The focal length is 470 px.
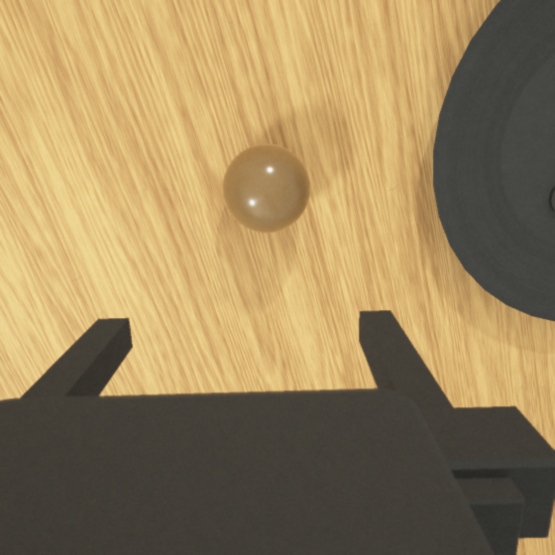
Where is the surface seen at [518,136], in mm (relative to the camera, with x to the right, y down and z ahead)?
(165, -97, 320)

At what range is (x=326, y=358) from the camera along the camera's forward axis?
1.234 ft

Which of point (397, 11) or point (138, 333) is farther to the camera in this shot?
point (138, 333)

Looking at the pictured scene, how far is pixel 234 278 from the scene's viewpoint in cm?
35.1

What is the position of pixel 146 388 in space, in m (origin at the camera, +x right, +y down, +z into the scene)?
(-0.107, 0.090, 0.380)

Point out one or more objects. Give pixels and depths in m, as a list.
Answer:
- ball (266, 188): 0.274 m

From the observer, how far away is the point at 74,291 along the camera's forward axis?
35.1cm

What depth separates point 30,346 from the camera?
36.4 centimetres

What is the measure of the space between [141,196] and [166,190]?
0.018m

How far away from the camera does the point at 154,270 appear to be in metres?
0.347

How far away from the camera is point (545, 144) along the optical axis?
1.057ft

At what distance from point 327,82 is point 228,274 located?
0.150 m

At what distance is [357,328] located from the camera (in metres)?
0.368

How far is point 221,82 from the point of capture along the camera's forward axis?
0.306 m

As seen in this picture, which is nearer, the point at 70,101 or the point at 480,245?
the point at 70,101

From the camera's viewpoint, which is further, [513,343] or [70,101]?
[513,343]

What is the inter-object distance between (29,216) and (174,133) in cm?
12.1

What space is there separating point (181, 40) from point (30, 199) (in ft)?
0.496
